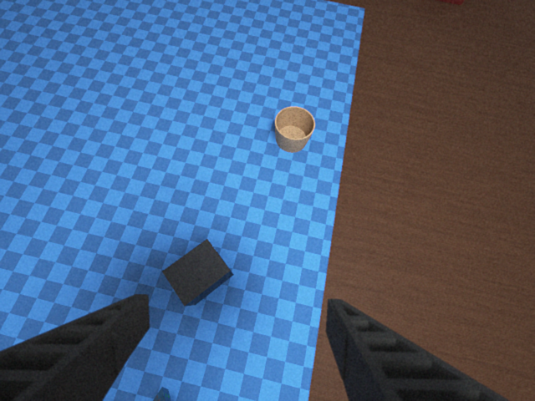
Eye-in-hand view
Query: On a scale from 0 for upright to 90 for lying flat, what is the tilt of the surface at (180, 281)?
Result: 90 deg
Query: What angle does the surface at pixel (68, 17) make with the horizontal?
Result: 0 deg
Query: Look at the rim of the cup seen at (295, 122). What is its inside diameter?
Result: 6.1 cm
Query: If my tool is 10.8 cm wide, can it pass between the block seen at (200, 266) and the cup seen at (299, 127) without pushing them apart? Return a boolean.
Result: true
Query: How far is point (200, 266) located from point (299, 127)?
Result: 29.5 cm
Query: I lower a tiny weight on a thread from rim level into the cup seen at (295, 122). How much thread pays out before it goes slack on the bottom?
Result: 4.4 cm
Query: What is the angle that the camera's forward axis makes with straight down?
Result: 21 deg
